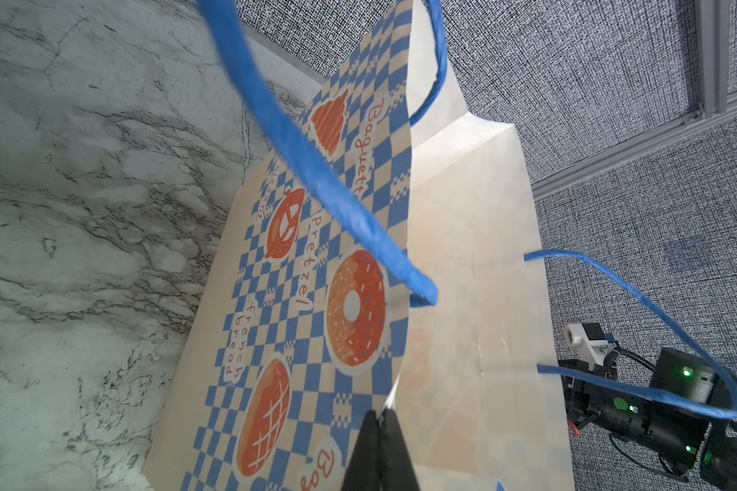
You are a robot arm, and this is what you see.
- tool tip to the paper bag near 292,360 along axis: 3.0 cm.
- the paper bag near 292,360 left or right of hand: Left.
